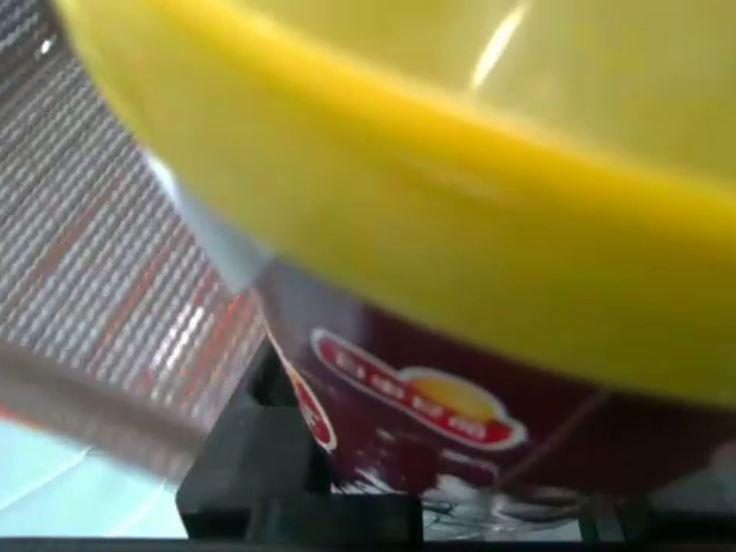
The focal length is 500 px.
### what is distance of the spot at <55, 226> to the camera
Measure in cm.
I'd estimate 44.2 cm.

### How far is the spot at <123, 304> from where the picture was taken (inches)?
Its depth is about 16.4 in.

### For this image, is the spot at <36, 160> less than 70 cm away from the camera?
Yes

